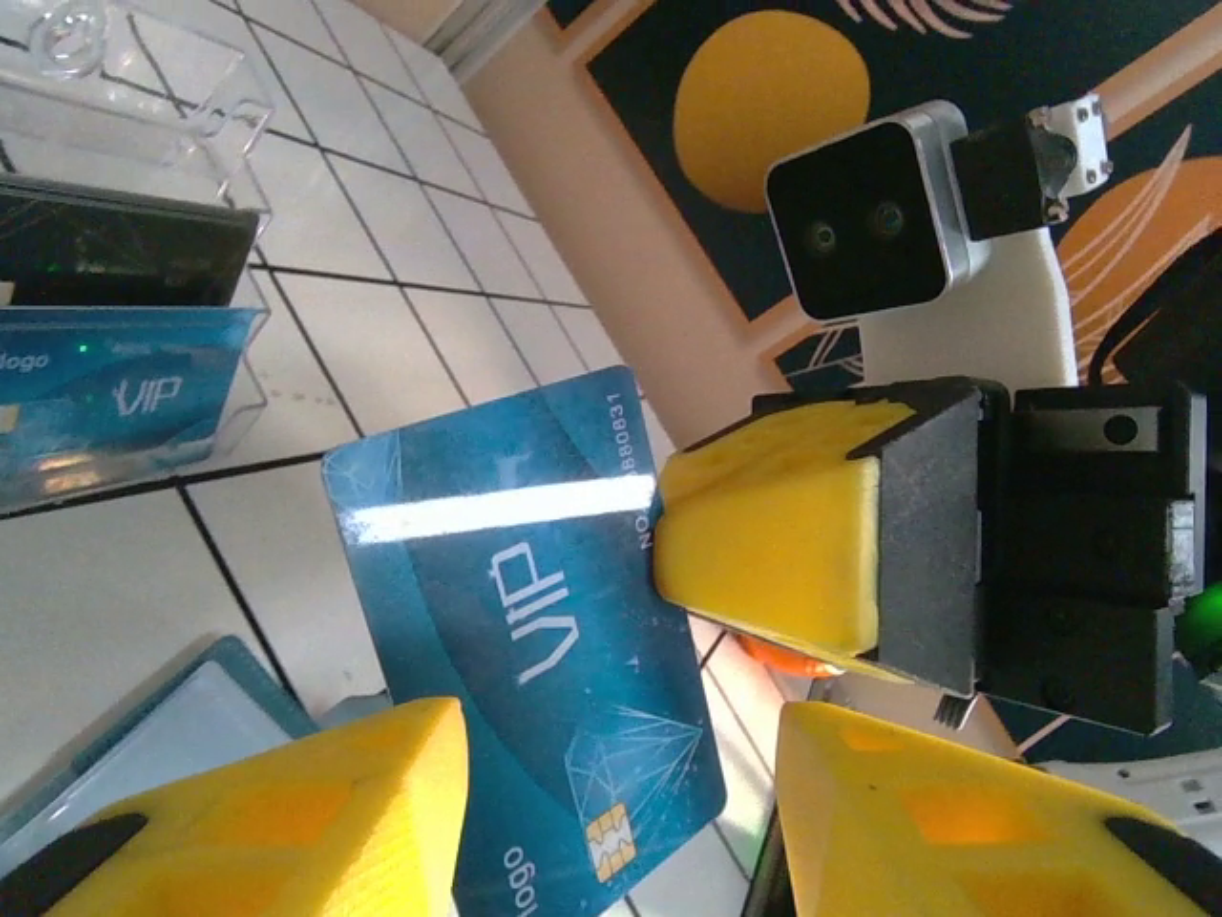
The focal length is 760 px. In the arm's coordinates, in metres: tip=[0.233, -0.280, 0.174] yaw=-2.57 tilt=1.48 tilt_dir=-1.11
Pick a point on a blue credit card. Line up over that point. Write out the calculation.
Blue credit card: at (535, 650)
Going straight down, the gripper lands: below the image
Gap right in the image ≈ -0.002 m
Gap up in the image ≈ 0.020 m
Image right, in the arm's axes = (cos(yaw), sin(yaw)) = (cos(-2.57), sin(-2.57)) = (-0.841, -0.541)
Image up, in the arm's axes = (-sin(yaw), cos(yaw)) = (0.541, -0.841)
Move = gap right × image right + gap up × image up = -0.002 × (-0.841, -0.541) + 0.020 × (0.541, -0.841) = (0.013, -0.016) m
Goal = tip + move = (0.233, -0.280) + (0.013, -0.016) = (0.246, -0.296) m
Length of the move = √(0.013² + (-0.016)²) = 0.021 m
Lined up before the move (within 0.02 m)? 0.021 ≥ 0.02, so no
